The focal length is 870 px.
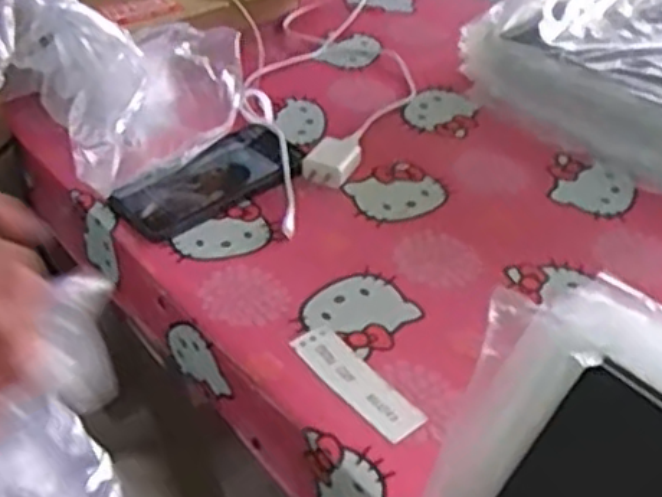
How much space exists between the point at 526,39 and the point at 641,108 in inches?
5.15

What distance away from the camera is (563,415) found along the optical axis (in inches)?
15.42

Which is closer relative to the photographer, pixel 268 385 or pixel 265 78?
pixel 268 385

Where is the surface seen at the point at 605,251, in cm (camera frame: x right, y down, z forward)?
(21.4, 0.2, 69.7)

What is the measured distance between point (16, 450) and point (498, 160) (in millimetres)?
482

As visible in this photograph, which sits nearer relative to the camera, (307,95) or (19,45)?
(19,45)

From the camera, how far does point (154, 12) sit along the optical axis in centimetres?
83.4

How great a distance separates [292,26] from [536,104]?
30.5 cm

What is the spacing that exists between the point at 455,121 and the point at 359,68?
0.440 feet

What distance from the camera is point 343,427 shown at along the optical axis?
0.543m

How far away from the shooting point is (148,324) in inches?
27.44

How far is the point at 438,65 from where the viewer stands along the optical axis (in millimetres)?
944

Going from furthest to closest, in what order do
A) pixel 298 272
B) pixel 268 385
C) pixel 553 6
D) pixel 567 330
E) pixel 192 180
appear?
pixel 553 6, pixel 192 180, pixel 298 272, pixel 268 385, pixel 567 330

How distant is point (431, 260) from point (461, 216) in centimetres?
6.2

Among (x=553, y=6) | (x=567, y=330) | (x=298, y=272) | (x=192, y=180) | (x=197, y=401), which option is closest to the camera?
(x=567, y=330)

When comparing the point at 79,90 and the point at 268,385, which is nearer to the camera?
the point at 268,385

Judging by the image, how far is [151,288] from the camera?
66.3cm

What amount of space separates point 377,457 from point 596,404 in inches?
6.84

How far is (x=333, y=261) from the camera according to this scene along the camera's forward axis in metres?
0.659

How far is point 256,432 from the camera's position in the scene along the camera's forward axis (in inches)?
24.07

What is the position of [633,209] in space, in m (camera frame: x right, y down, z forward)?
(0.248, -0.032, 0.731)

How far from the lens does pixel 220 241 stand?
682 millimetres

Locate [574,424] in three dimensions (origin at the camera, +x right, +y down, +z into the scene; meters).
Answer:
(0.108, 0.078, 0.393)
